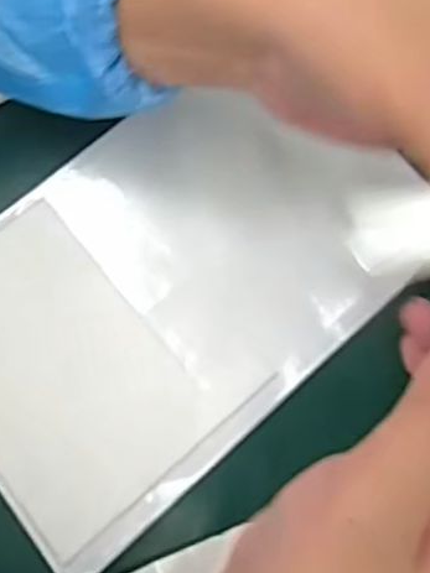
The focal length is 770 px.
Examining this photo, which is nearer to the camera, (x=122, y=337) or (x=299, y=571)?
(x=299, y=571)

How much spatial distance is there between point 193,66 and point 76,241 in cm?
12.5

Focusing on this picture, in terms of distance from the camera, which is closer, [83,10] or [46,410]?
[83,10]

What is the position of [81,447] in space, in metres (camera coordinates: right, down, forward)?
(-0.059, 0.069, 0.355)

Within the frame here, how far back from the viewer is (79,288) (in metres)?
0.37

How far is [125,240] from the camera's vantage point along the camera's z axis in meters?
0.37

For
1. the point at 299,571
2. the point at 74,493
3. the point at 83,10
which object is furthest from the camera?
the point at 74,493

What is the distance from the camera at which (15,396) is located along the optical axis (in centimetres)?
35.9

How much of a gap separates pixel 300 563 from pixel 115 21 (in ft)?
0.61

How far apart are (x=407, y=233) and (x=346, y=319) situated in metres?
0.17

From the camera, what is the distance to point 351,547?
22.0cm

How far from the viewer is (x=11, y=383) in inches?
14.20

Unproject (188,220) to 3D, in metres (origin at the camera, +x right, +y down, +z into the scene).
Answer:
(-0.013, -0.033, 0.375)

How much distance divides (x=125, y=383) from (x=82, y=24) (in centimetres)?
16.9

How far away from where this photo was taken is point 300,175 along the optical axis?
14.79 inches

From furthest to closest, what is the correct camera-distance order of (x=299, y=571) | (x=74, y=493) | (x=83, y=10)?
(x=74, y=493)
(x=83, y=10)
(x=299, y=571)

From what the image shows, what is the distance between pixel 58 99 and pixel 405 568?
213 millimetres

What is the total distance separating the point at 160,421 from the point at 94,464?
33mm

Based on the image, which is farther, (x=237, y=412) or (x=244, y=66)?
(x=237, y=412)

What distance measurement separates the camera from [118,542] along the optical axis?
345 mm

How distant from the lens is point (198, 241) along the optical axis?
37.5 cm

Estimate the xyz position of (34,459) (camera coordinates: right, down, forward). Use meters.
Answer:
(-0.079, 0.074, 0.353)

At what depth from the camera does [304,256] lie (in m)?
0.37
